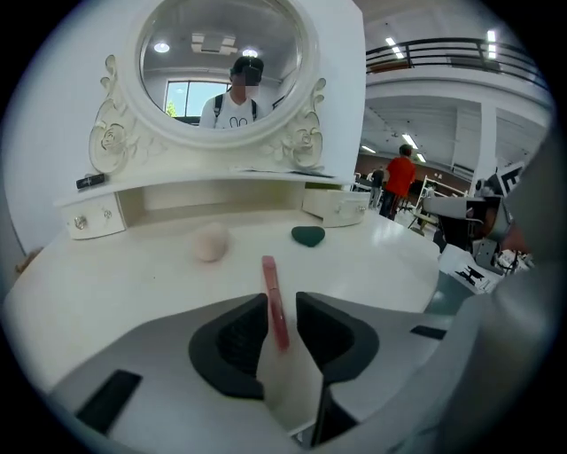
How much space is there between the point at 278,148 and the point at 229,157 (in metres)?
0.14

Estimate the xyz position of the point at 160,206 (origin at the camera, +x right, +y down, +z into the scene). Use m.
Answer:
(-0.300, -0.046, 0.263)

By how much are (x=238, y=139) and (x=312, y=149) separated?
23.0cm

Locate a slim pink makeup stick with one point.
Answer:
(274, 301)

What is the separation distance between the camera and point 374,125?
2.95 metres

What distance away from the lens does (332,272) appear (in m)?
0.15

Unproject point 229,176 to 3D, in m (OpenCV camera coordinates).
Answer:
(-0.093, -0.087, 0.223)

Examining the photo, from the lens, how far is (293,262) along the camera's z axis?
16.6cm

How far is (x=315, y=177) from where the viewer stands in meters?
0.31

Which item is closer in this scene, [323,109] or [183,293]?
[183,293]

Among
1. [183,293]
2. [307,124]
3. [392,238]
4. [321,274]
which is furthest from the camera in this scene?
[307,124]

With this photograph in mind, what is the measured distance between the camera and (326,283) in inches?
5.43

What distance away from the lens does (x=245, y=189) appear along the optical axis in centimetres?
34.8

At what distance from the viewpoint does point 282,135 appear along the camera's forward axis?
1.096 feet

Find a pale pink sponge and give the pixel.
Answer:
[211, 243]

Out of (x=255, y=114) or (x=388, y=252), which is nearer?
(x=388, y=252)

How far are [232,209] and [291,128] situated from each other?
11.11 inches

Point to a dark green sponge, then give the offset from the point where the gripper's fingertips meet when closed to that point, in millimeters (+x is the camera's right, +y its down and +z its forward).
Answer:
(309, 235), offset (37, -35, 108)

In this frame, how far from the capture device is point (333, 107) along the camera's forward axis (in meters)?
0.41

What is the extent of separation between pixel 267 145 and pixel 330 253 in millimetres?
313
